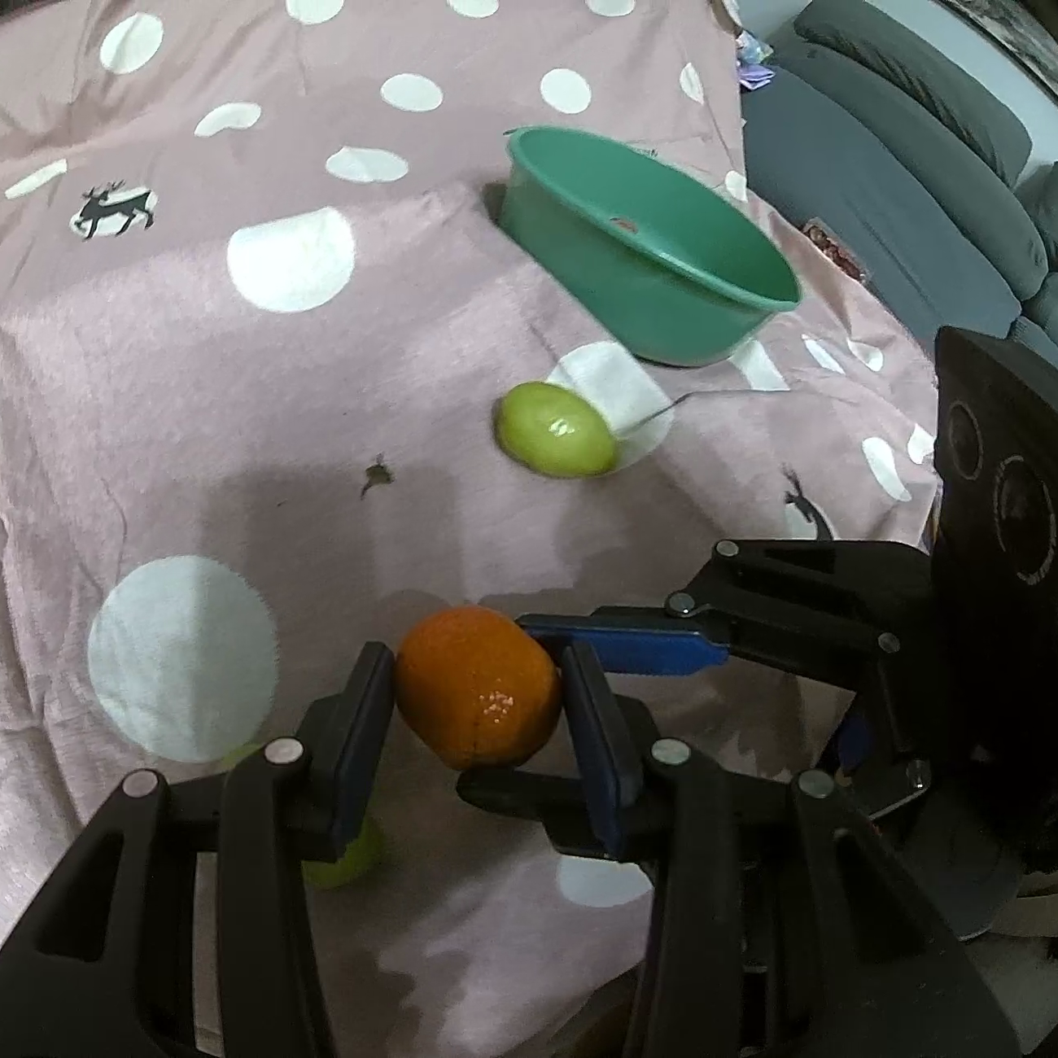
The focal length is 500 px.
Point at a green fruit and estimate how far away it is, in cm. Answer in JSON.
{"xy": [548, 427], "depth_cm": 18.7}
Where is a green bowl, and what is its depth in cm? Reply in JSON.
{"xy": [675, 273], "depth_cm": 19.9}
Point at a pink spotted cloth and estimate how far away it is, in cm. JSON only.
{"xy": [115, 548], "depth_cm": 14.3}
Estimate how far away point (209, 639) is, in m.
0.143
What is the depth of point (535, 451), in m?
0.190
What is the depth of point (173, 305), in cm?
17.9
